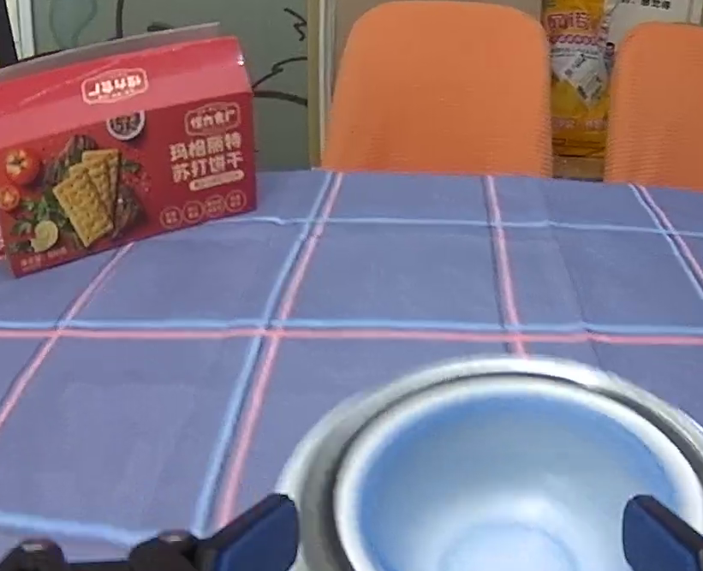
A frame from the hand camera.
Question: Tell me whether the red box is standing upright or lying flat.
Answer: The red box is standing upright.

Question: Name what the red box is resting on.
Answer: On the table with the checked cloth

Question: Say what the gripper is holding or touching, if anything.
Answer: The gripper's fingers are on either side of the bowls, but it isn't clear whether they are touching them.

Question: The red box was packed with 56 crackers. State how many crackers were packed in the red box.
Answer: 56 crackers

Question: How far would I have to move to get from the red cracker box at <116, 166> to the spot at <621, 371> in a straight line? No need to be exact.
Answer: Roughly 39 cm.

